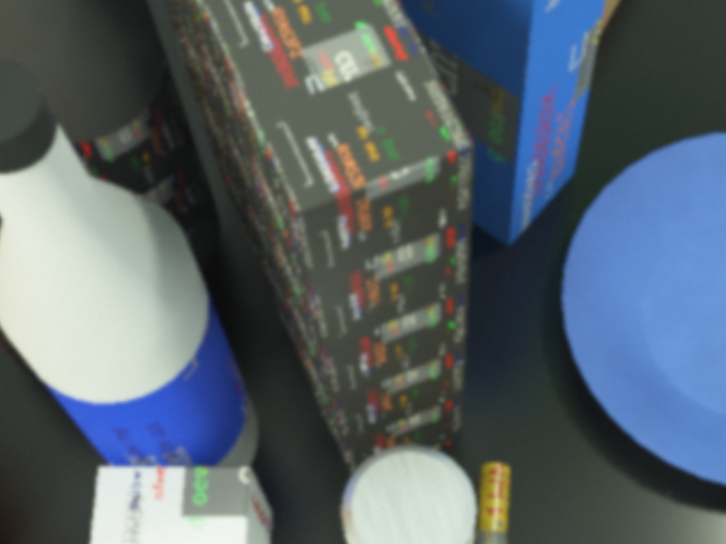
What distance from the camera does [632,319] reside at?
0.663 m

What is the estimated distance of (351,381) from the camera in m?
0.519

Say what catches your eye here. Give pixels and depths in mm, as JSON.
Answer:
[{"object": "bottle", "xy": [70, 21], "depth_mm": 510}, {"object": "can", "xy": [411, 535], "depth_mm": 489}]

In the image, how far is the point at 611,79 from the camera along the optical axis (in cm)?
73.8

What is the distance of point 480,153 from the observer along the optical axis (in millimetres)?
635

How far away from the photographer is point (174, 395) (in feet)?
1.703

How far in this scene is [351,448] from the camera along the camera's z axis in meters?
0.589

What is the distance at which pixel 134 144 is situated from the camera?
0.574 metres

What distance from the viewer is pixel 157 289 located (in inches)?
18.48

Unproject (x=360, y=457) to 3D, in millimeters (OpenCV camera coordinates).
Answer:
(-1, 89, 606)
